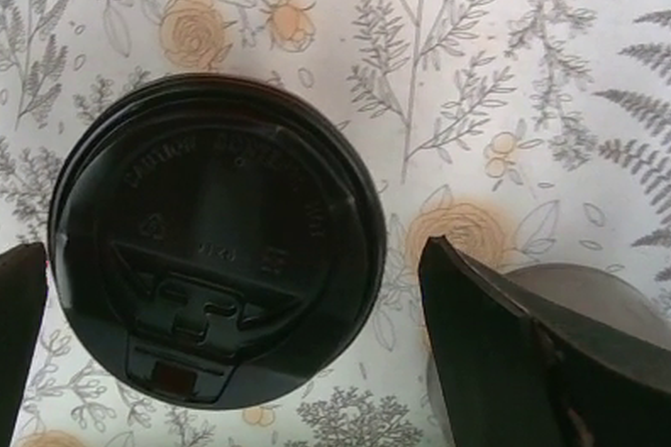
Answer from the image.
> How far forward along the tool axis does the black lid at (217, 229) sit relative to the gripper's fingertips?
0.008 metres
